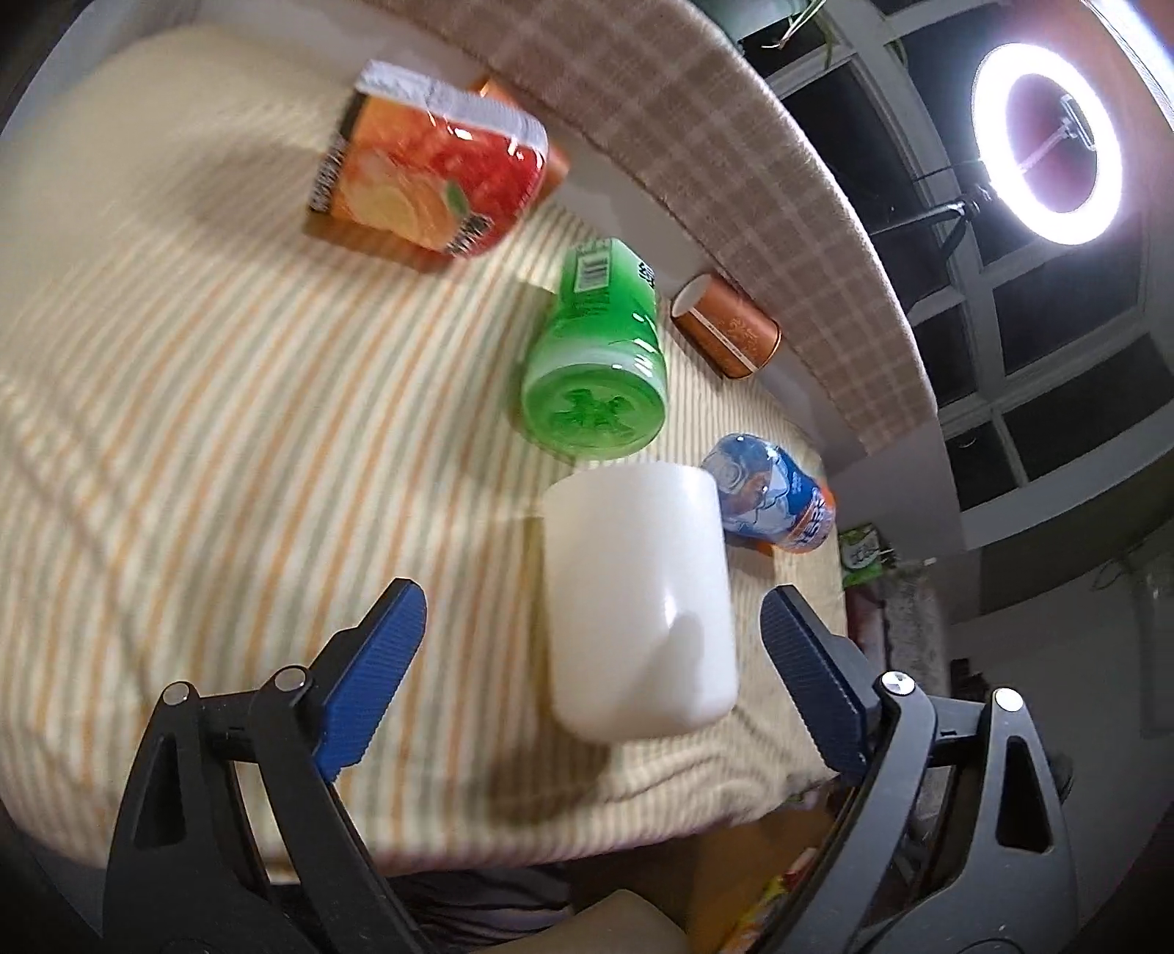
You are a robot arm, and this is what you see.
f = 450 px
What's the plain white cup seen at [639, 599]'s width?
about 6.7 cm
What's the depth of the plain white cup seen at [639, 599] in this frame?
about 14.0 cm
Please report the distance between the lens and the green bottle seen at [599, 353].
about 17.8 cm
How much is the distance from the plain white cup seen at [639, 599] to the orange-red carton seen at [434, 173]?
about 18.0 cm
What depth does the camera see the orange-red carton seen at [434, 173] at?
about 14.9 cm
